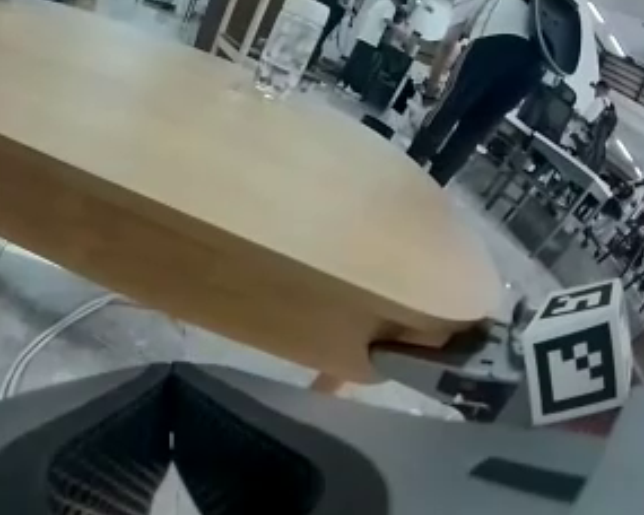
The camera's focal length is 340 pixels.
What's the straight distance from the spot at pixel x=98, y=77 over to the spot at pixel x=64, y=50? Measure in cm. roughly 8.4 cm
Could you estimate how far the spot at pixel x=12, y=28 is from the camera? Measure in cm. roughly 22.0 cm
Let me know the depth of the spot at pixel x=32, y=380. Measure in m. roughly 0.376 m
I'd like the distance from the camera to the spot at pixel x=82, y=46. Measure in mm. roughly 275 mm
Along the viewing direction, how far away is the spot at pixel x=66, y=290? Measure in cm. roughly 50.3 cm
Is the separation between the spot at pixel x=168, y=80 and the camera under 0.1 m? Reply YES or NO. NO
